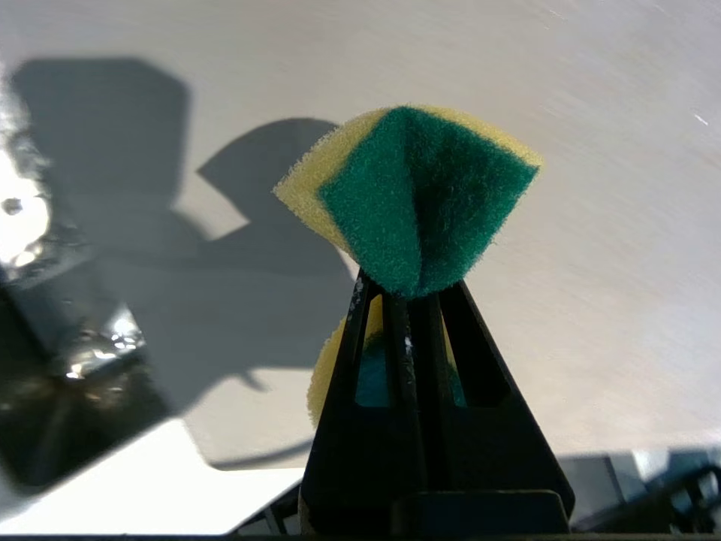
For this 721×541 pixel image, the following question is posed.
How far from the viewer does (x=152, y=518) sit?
0.35 metres

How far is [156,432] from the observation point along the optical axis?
13.93 inches

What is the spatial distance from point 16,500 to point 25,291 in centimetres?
24.1

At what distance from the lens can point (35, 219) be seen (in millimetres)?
493

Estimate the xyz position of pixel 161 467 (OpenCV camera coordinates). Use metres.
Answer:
(-0.145, 0.144, 0.355)

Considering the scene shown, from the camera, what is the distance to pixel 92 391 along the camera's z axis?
0.51 m

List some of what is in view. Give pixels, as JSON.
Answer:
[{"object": "sponge", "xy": [413, 199]}]

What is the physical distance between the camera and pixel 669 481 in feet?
1.84

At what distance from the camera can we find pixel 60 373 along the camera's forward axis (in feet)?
1.64

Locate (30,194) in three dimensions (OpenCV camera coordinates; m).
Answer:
(-0.331, -0.076, 0.492)

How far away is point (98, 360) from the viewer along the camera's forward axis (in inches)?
20.27

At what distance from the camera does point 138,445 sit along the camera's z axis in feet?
1.14
